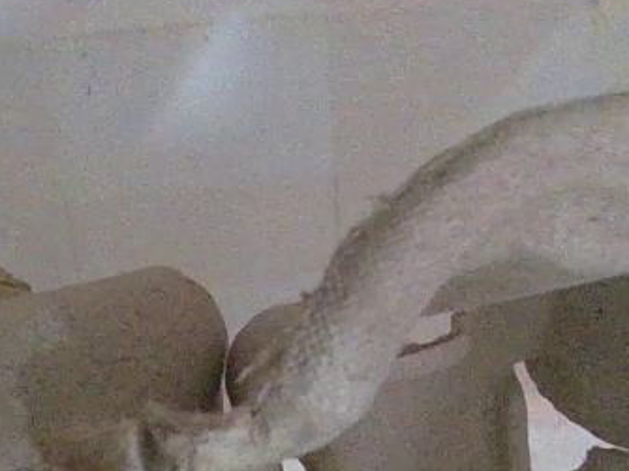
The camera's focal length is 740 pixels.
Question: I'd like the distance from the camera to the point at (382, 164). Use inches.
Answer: around 9.3 in

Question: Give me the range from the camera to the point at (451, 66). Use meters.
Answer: around 0.235 m

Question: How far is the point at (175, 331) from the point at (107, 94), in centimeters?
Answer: around 17.2 cm

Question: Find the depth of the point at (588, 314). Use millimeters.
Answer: around 117 mm

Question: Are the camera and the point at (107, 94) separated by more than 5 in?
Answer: yes

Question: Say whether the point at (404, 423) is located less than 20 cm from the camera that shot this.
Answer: yes

